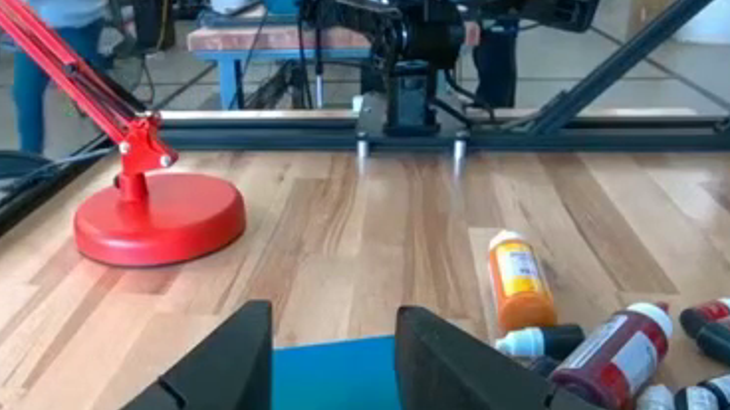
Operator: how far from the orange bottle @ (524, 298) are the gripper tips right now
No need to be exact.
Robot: 30 cm
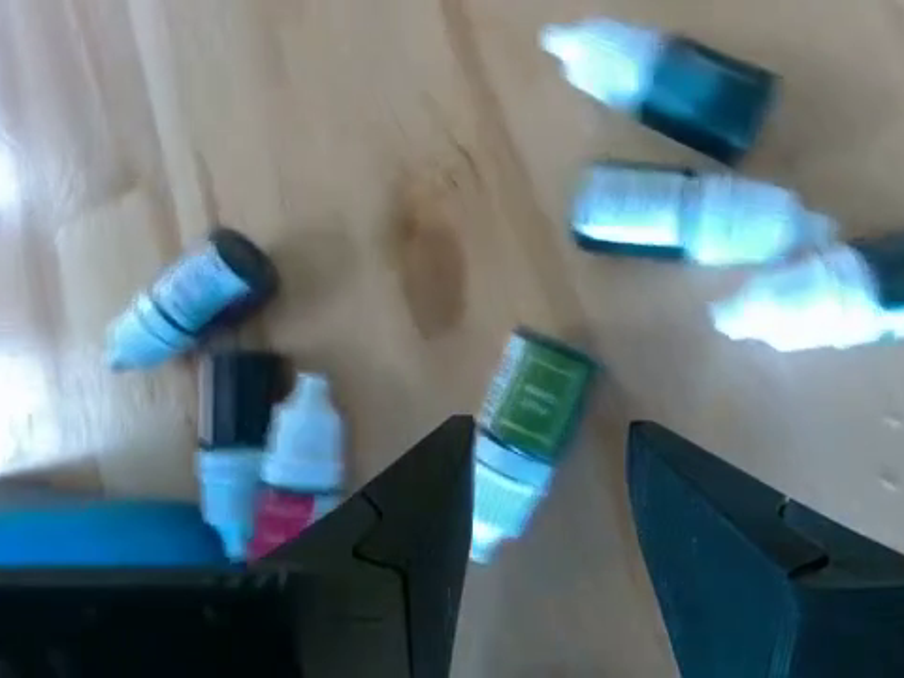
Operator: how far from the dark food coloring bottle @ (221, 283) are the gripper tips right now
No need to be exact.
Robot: 9 cm
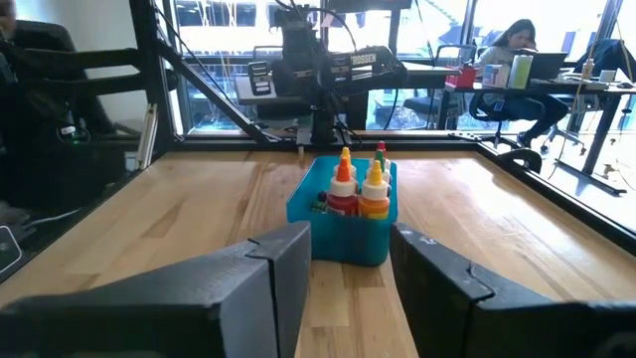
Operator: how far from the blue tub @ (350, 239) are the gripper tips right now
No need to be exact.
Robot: 25 cm
